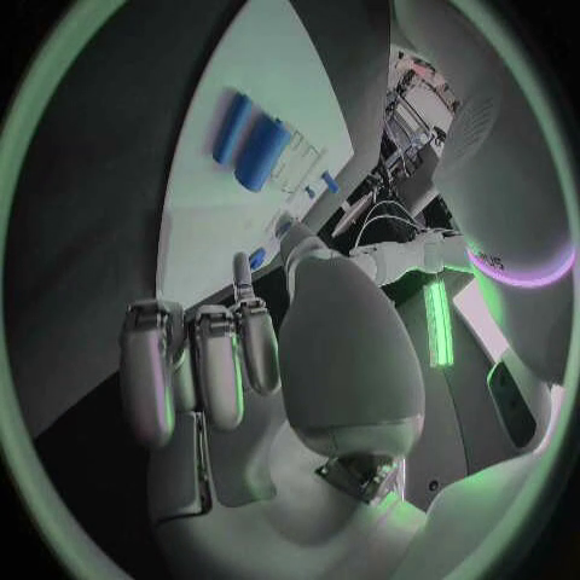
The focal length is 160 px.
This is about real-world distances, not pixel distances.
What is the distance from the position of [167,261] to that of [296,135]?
0.641 feet

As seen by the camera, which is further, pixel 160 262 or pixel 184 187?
pixel 160 262

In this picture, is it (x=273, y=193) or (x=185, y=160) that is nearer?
(x=185, y=160)

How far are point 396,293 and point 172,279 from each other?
3182 mm

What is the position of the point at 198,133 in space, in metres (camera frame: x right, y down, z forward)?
(-0.069, -0.098, 0.093)

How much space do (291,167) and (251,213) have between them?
86mm

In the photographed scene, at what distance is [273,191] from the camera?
0.783 feet

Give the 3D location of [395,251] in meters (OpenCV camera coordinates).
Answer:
(0.333, -0.094, 0.426)

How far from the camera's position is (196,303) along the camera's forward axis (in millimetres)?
322

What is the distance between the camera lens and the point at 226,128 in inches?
3.82

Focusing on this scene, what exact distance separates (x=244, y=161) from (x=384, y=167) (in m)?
0.905

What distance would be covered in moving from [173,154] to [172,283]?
6.10 inches

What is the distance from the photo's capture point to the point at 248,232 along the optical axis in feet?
0.926

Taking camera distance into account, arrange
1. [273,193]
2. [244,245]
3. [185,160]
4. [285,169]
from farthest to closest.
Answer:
1. [244,245]
2. [273,193]
3. [285,169]
4. [185,160]

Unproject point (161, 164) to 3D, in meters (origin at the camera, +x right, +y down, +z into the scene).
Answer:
(-0.096, -0.077, 0.088)

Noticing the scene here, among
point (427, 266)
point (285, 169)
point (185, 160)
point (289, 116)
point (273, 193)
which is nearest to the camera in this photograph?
point (185, 160)

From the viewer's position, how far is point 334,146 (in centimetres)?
25.2

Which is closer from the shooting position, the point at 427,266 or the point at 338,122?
the point at 338,122

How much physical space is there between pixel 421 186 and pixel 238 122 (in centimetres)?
161.5

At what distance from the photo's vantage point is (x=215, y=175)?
0.139 m

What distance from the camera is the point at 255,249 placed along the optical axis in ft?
1.205

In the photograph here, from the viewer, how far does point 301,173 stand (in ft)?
0.714

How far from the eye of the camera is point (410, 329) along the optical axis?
212.8 cm
